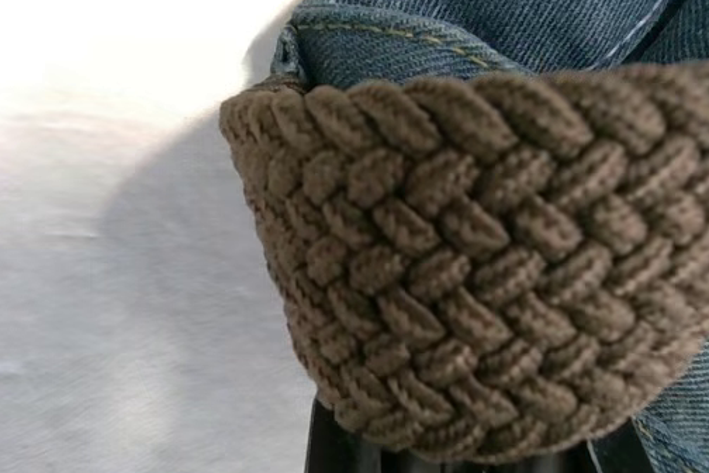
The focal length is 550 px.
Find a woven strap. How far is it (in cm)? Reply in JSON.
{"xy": [507, 254], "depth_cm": 5.6}
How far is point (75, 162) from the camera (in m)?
0.09
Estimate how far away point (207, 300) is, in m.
0.10
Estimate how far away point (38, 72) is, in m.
0.08
